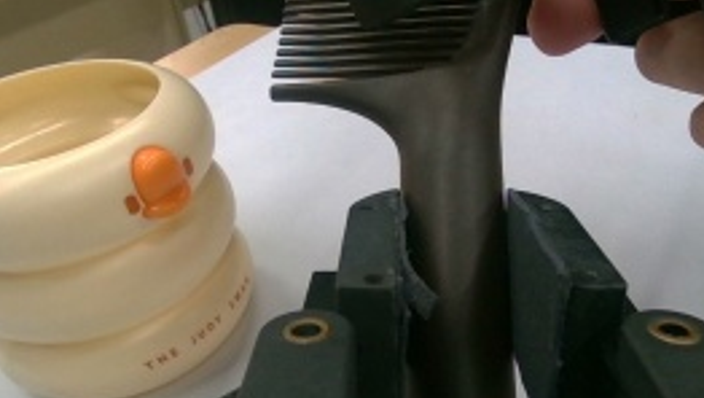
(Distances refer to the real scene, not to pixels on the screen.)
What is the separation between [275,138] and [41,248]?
0.705 ft

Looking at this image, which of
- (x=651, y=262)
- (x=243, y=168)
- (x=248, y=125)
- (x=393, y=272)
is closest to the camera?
(x=393, y=272)

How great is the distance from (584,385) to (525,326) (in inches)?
0.52

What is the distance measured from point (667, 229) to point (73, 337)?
10.03 inches

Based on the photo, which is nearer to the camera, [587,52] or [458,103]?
[458,103]

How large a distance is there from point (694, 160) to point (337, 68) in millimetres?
278

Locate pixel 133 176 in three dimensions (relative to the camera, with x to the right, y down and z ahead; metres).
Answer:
(-0.065, -0.007, 0.180)

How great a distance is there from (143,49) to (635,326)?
1831 millimetres

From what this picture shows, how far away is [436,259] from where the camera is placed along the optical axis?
95 millimetres

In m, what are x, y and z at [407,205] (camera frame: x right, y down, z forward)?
(0.010, 0.001, 0.100)

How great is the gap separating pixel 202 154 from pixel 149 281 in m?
0.046

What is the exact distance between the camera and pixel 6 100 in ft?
0.746

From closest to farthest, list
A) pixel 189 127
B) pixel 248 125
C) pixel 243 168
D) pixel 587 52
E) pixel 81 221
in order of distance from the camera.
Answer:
pixel 81 221, pixel 189 127, pixel 243 168, pixel 248 125, pixel 587 52

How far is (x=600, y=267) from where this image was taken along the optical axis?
0.075m

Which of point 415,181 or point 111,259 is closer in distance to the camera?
point 415,181

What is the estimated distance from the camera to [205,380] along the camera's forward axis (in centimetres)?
22.8

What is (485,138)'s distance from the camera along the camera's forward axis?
0.100 metres

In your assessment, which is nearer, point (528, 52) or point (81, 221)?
point (81, 221)

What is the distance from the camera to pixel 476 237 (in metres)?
0.095

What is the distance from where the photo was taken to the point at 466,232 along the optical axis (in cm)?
9.5

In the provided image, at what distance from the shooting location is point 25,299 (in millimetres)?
190

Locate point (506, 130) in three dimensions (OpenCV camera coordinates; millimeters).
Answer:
(96, -42, 357)

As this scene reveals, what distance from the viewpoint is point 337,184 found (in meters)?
0.331
